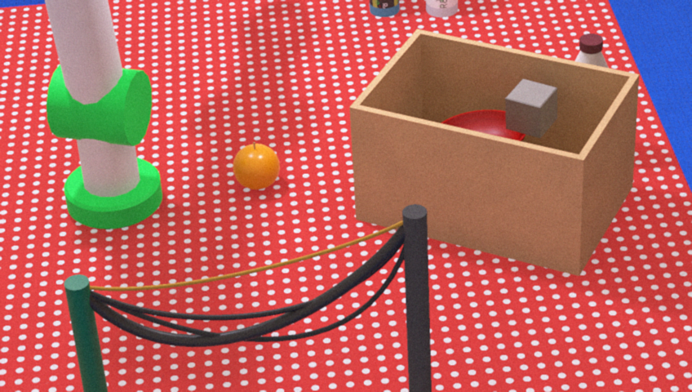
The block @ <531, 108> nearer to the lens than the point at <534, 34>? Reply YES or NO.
YES
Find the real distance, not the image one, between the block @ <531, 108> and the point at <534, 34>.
45 cm
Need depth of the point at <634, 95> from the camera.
216 cm
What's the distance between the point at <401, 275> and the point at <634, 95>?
36 cm
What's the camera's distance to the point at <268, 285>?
213 cm
